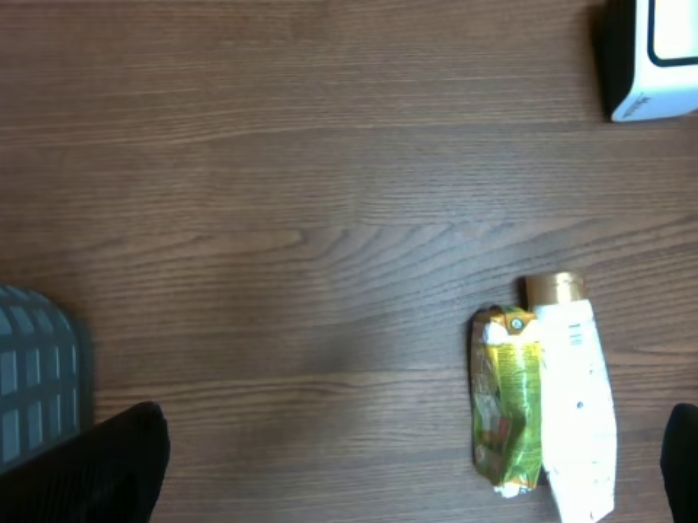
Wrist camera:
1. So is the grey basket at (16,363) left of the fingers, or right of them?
left
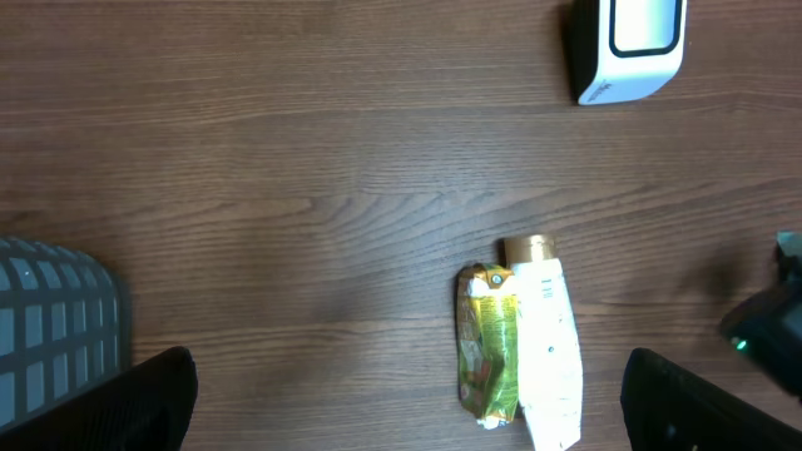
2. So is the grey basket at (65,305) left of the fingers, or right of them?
left
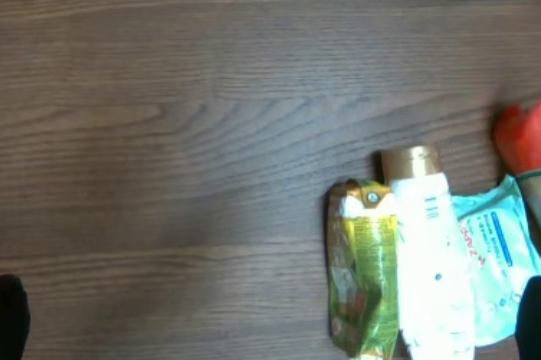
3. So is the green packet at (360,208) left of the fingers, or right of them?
right
